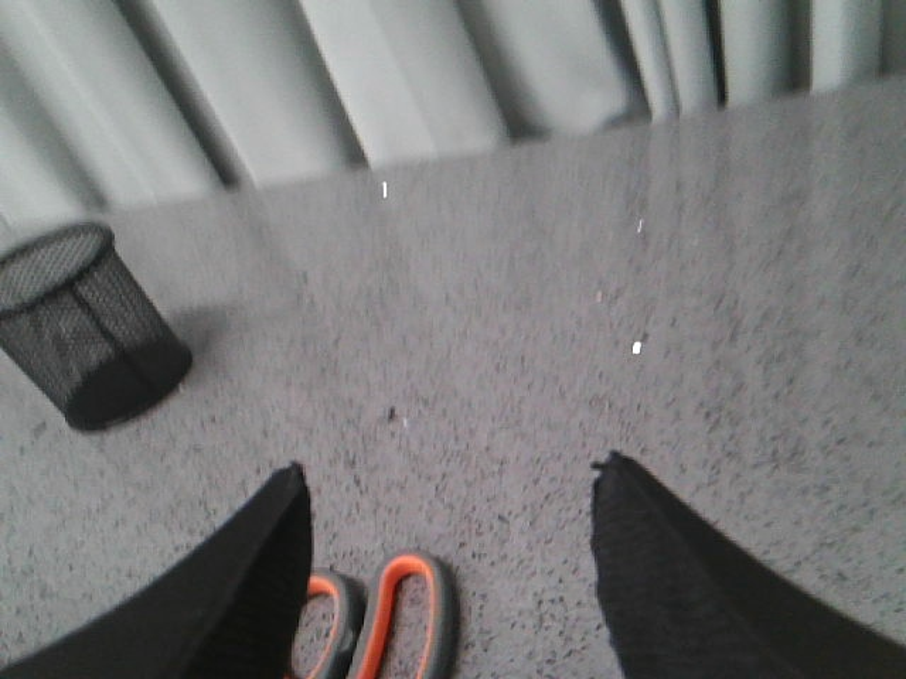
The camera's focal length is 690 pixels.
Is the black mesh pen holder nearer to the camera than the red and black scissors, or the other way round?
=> The red and black scissors is nearer the lens.
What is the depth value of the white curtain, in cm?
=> 61.5cm.
